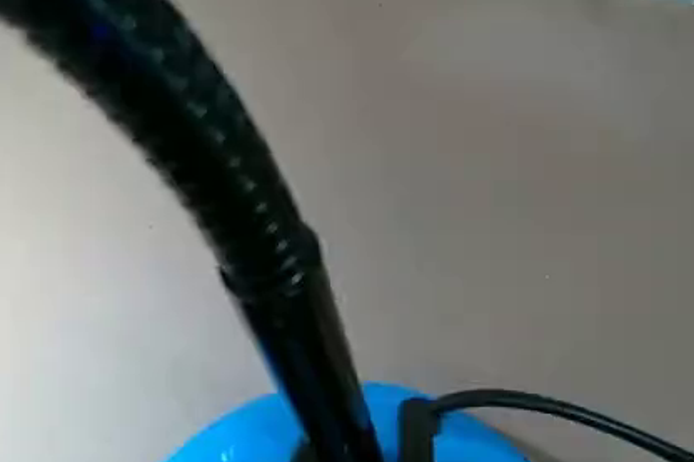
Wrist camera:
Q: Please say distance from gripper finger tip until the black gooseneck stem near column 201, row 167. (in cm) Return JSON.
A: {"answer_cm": 11.7}
